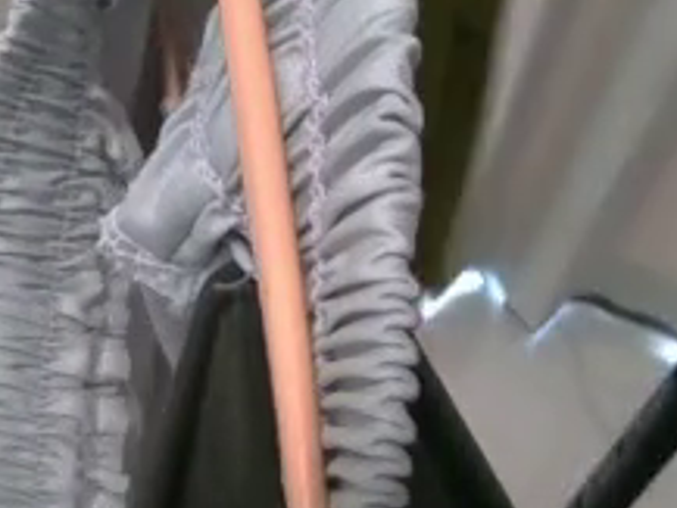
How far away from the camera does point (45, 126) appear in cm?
17.2

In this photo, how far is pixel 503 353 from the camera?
1568mm

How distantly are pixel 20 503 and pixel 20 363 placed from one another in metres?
0.024

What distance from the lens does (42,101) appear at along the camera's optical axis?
0.172 m

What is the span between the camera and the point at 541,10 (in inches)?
50.62

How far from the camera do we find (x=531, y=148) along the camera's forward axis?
1433 millimetres

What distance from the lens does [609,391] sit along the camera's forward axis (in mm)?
1556

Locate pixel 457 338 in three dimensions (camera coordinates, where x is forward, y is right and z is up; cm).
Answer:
(157.0, 17.4, -13.1)

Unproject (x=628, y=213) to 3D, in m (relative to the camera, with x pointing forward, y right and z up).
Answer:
(1.471, 0.395, 0.053)

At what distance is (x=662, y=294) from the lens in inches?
61.99

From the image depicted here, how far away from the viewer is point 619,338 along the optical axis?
1.624m

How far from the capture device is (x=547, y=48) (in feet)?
4.331

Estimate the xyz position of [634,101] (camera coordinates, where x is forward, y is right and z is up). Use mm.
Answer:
(1295, 353, 183)
